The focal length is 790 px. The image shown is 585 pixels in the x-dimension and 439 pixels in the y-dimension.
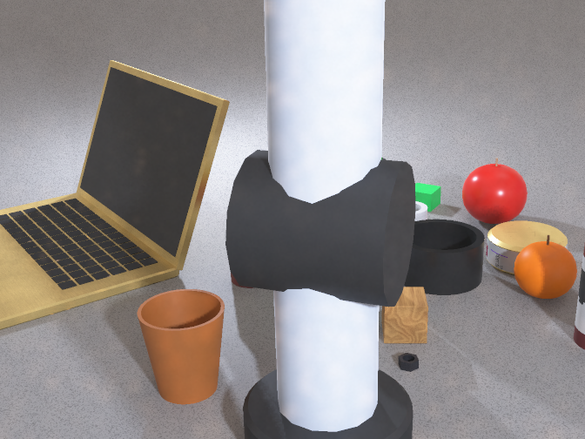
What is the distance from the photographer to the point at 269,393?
23.88 inches

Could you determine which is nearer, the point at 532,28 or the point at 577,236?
the point at 577,236

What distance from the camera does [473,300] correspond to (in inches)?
31.87

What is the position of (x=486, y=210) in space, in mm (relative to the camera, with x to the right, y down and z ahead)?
(236, -11, 965)

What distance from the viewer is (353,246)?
1.599 ft

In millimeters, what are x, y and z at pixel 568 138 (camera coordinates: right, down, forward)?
(463, -137, 1335)

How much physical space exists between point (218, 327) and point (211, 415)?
0.234 feet

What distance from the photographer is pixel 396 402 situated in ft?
1.938

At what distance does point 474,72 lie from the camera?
6.055 ft

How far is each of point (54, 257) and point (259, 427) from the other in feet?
1.427

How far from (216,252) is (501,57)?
4.329ft

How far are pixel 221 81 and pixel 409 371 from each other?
1.263 metres

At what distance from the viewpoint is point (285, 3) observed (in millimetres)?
463

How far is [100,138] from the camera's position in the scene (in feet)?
3.530

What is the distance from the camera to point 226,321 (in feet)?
2.568

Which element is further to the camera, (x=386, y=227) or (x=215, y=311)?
(x=215, y=311)

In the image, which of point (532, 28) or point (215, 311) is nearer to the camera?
point (215, 311)
